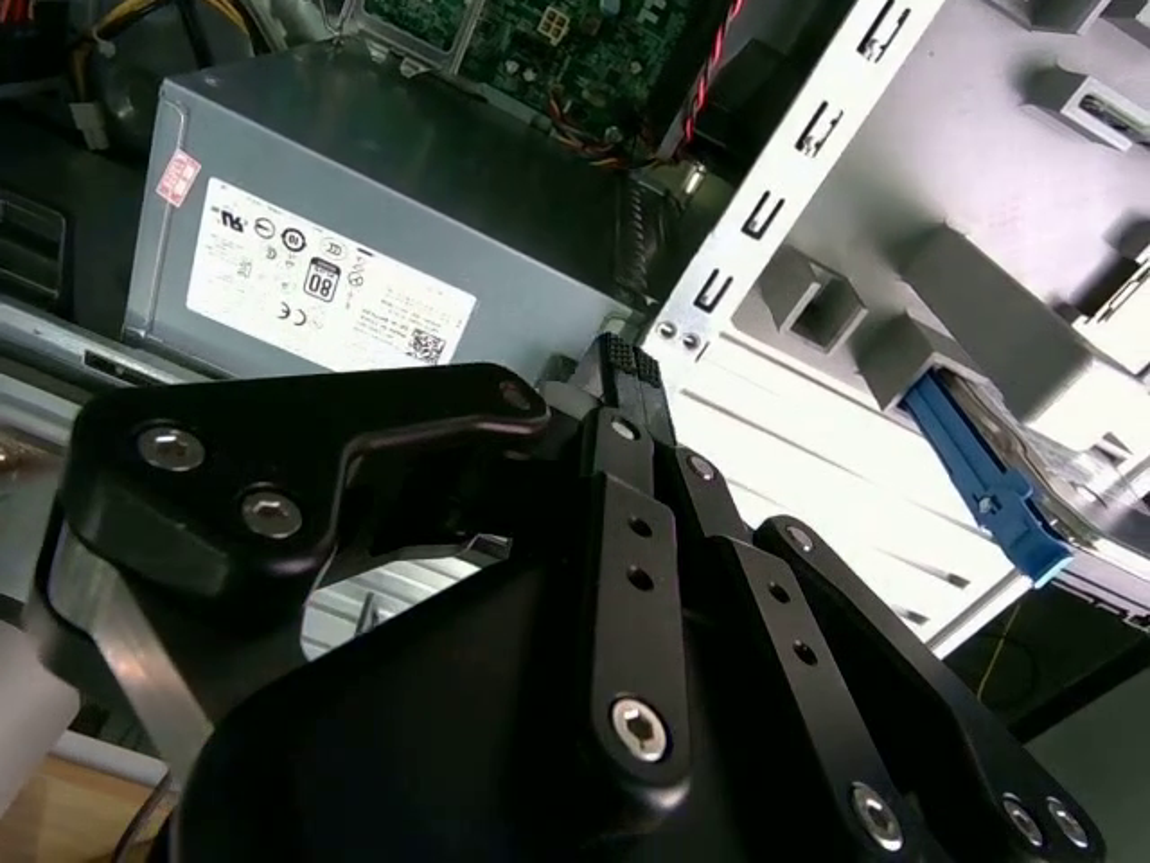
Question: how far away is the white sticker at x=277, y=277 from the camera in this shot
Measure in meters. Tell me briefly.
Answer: Looking through the camera, the white sticker at x=277, y=277 is about 0.203 m away.

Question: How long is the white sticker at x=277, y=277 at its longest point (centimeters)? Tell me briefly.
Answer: The longest visible dimension of the white sticker at x=277, y=277 is 7.7 cm.

